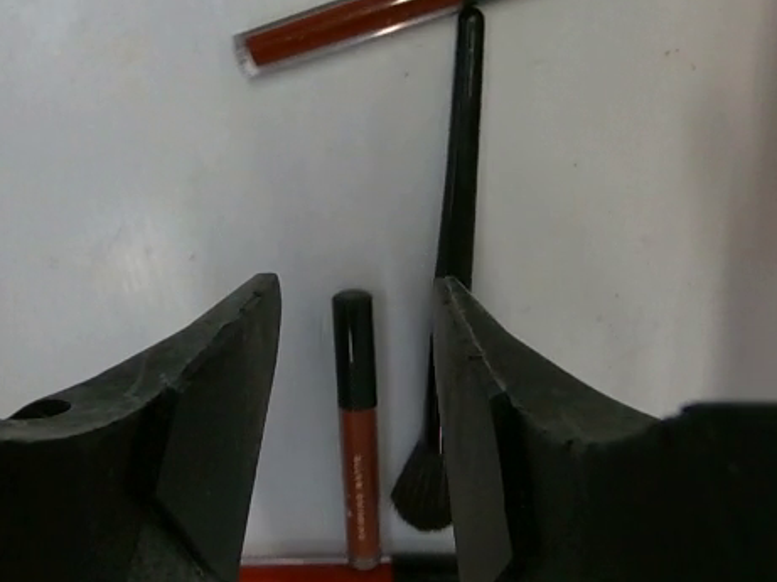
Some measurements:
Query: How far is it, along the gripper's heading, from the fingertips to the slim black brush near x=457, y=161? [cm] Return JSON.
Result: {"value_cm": 6.0}
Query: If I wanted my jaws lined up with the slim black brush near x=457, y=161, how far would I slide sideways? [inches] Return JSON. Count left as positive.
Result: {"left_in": -1.2}
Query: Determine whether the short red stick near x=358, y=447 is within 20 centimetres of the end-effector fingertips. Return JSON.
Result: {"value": true}
